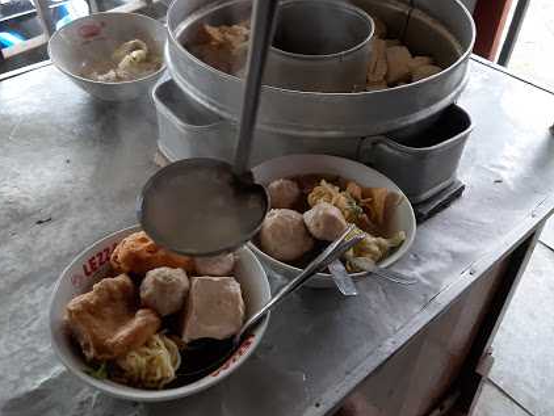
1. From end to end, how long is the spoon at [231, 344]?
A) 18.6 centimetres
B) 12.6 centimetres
A)
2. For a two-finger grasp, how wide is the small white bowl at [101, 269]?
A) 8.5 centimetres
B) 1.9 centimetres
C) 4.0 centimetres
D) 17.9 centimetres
D)
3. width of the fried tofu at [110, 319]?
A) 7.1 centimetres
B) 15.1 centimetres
A)
